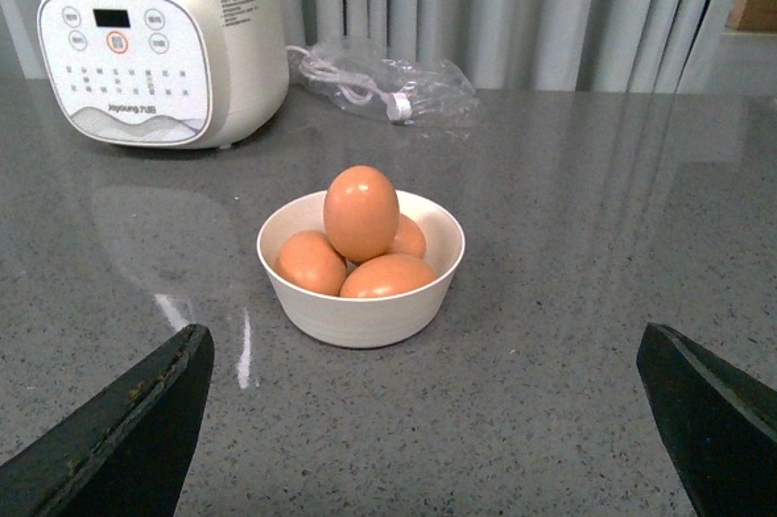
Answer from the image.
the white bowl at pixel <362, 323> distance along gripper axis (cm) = 12.9
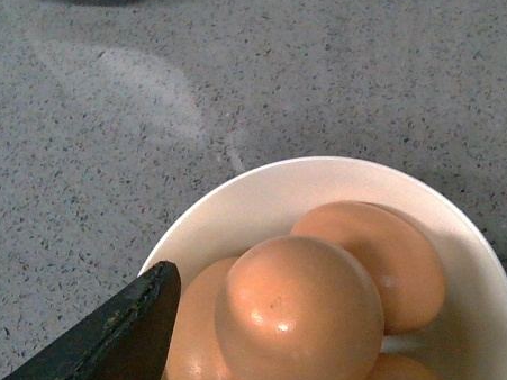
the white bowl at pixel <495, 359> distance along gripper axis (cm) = 0.5
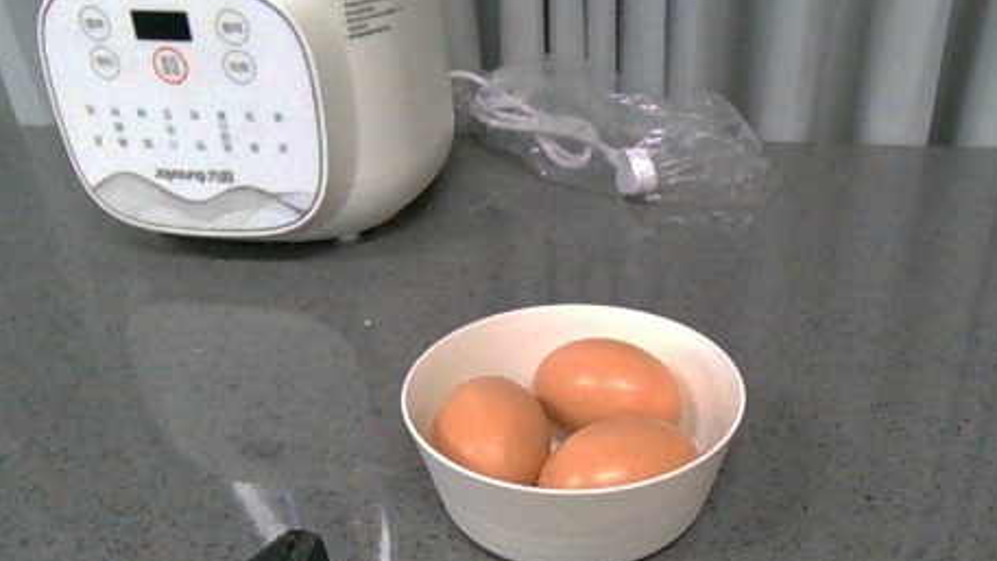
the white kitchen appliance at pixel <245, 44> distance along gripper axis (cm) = 36.8
